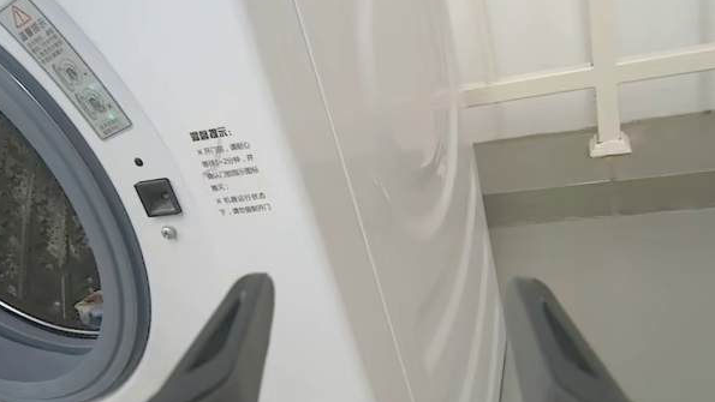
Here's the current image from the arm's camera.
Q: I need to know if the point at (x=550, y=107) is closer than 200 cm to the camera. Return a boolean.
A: True
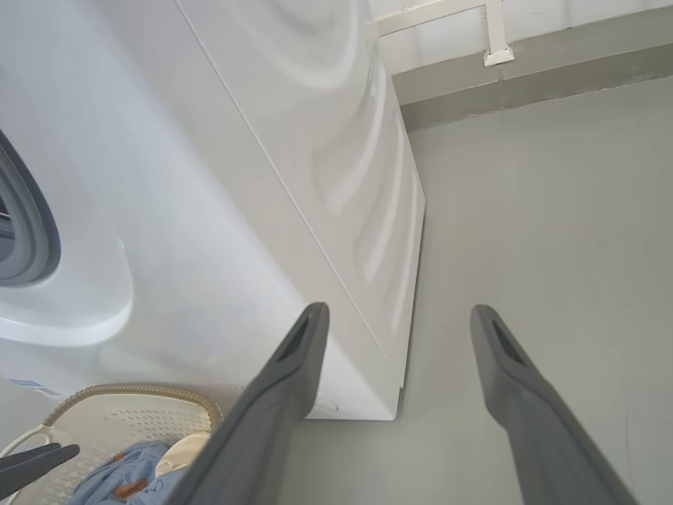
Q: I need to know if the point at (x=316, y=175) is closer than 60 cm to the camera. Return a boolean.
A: True
